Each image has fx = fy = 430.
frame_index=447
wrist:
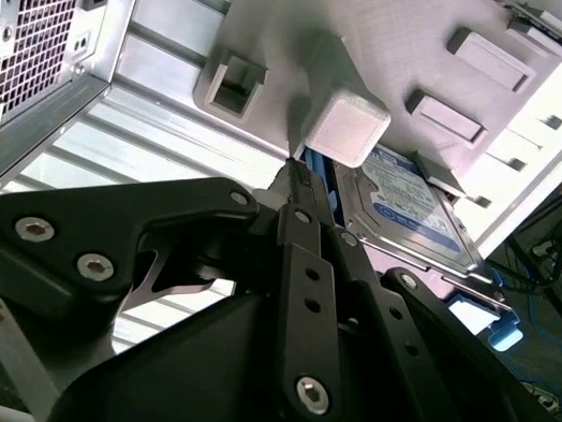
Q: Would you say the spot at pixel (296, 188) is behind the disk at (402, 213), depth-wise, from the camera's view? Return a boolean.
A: false
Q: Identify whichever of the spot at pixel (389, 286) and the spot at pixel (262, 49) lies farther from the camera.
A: The spot at pixel (262, 49), it's more distant.
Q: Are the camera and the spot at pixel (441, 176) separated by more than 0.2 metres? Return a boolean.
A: true
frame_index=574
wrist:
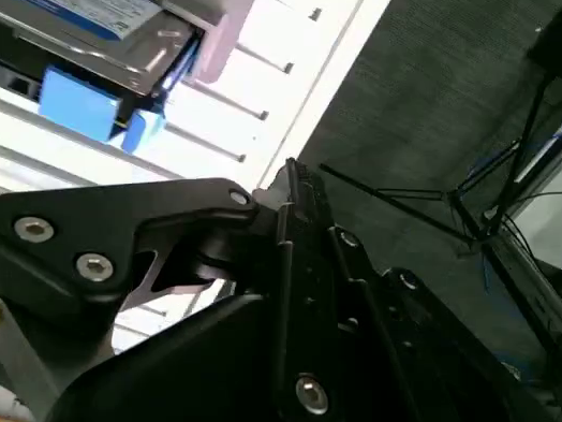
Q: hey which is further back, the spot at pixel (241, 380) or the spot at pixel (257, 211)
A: It's the spot at pixel (257, 211).
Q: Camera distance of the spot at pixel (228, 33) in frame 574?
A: Close to 0.277 metres.
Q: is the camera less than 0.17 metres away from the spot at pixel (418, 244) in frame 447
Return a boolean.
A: false
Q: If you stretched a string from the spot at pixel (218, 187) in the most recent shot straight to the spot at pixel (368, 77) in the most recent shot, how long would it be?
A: Just about 1.091 metres.
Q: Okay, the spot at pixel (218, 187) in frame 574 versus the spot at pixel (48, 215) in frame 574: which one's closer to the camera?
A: The spot at pixel (48, 215) in frame 574, it seems.
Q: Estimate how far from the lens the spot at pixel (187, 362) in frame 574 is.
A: Its depth is about 0.067 metres.
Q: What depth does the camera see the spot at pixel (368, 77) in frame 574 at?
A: That's 1.122 metres.
